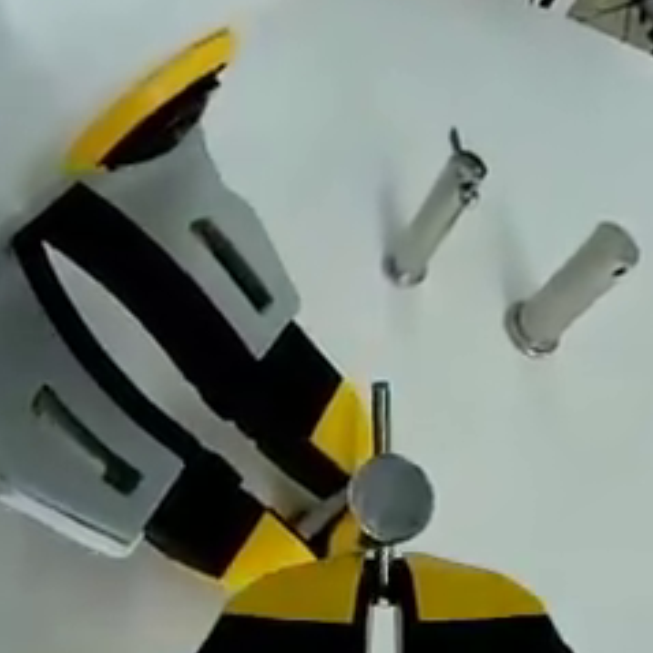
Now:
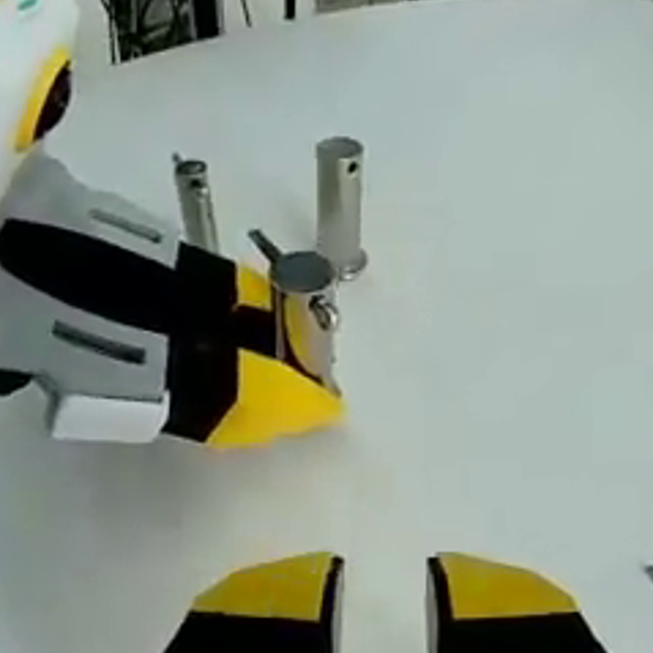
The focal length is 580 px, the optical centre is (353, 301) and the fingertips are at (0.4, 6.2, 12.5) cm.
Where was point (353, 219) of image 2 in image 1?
[577, 307]
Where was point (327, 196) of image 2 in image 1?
[570, 274]
